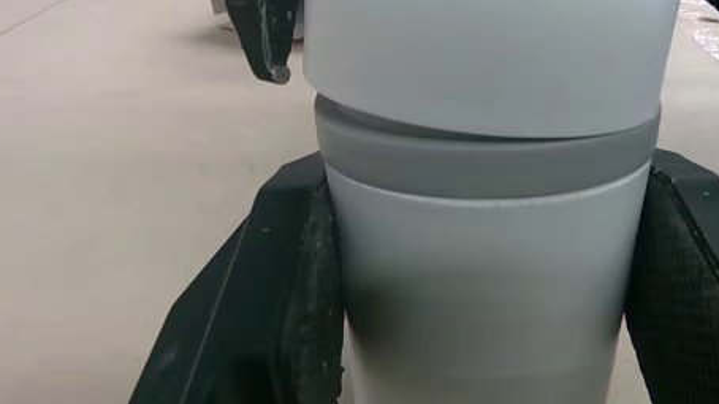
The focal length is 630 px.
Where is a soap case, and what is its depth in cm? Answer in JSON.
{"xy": [491, 62], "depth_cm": 6.3}
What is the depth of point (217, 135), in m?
0.221
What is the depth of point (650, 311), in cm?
7.8
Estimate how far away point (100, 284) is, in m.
0.155
